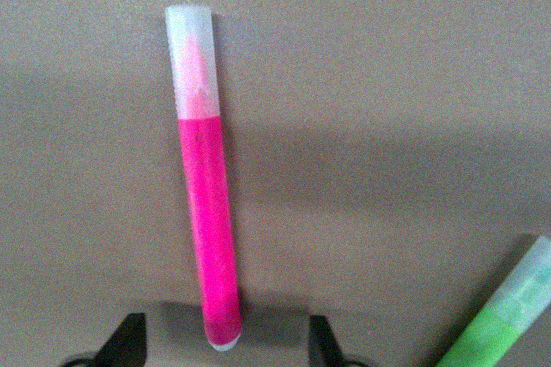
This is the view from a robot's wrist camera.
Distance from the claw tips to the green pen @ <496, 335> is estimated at 0.109m.
